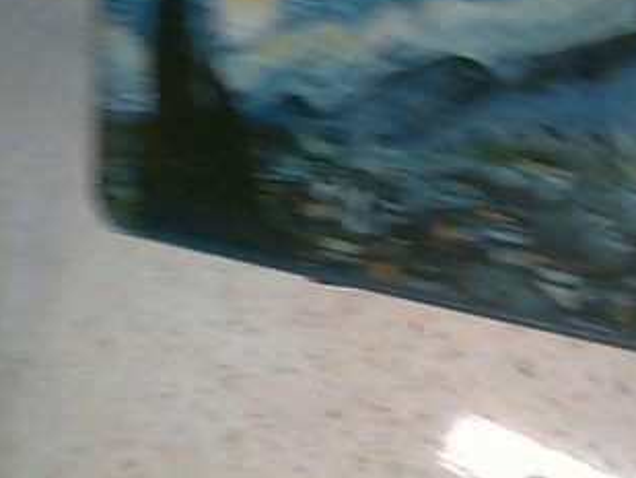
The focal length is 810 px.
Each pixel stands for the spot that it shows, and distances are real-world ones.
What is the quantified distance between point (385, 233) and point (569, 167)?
42mm

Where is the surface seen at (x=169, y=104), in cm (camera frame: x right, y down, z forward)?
(-3.6, -3.4, 20.8)

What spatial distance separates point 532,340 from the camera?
0.223 metres

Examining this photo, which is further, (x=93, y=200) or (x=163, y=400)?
(x=93, y=200)

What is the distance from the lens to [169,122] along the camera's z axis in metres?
0.208

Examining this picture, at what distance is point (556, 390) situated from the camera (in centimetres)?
21.8

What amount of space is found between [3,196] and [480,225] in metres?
0.335

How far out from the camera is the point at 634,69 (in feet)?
0.408

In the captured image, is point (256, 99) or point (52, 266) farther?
point (52, 266)

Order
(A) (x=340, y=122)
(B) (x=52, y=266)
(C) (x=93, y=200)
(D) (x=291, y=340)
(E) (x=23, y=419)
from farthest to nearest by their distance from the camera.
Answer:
(E) (x=23, y=419), (B) (x=52, y=266), (C) (x=93, y=200), (D) (x=291, y=340), (A) (x=340, y=122)

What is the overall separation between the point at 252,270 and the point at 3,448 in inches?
8.57

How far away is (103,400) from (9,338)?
3.39 inches

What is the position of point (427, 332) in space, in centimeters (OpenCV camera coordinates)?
(3.4, 2.9, 24.8)

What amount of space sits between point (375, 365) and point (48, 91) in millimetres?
220

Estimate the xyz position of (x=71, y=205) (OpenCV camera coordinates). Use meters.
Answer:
(-0.110, -0.015, 0.382)

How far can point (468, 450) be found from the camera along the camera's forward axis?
9.43 inches

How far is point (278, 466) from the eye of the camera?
0.298 meters

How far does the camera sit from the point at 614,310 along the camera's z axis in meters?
0.129

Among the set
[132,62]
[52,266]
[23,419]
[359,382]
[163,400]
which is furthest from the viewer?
[23,419]

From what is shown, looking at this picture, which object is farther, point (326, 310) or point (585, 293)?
point (326, 310)

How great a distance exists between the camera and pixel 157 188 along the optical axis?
0.213 metres

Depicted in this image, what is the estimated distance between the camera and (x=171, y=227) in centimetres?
20.9
